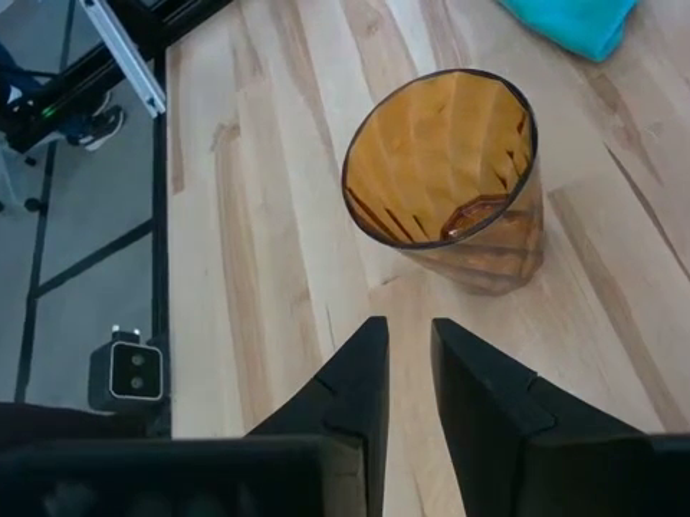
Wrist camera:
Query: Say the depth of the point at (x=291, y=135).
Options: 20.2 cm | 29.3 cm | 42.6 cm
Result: 42.6 cm
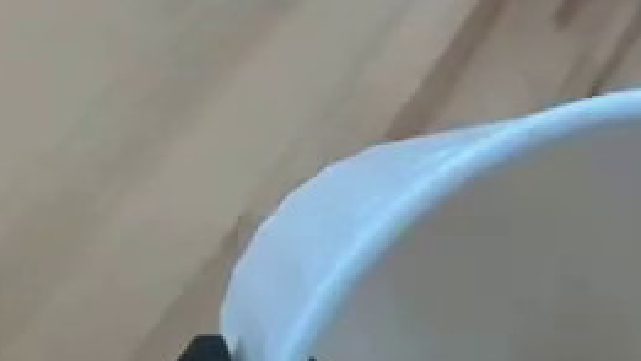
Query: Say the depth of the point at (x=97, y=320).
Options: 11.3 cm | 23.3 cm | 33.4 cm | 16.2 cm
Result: 23.3 cm
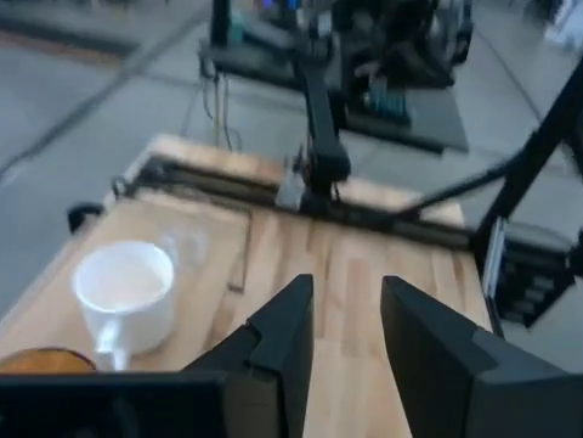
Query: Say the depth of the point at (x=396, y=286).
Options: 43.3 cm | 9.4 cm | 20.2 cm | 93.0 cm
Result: 9.4 cm
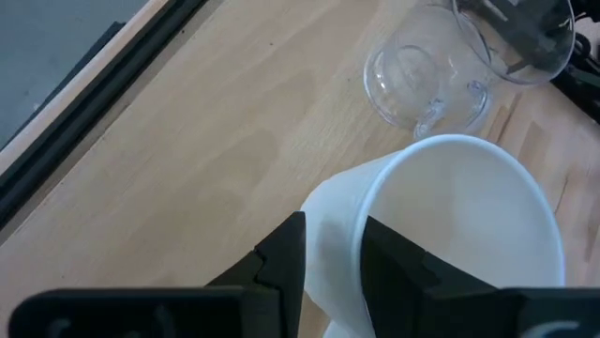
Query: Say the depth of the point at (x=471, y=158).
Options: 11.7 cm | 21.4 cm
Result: 11.7 cm
